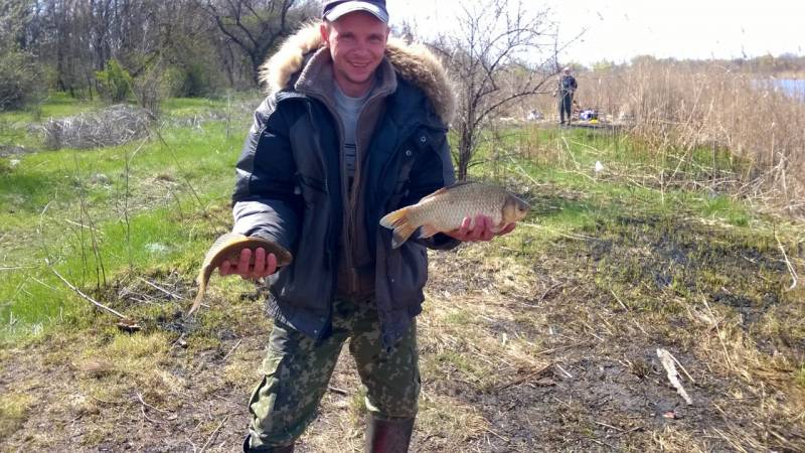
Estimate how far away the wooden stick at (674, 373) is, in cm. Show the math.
Endpoints: (661, 348), (688, 404)
True span ≈ 37.2 cm
Span in pixels = √((688 − 661)² + (404 − 348)²) = 62 px
Focal length ≈ 630 px
Distance = focal length × true span ÷ span in pixels = 630 × 37.2 ÷ 62 = 378.0 cm
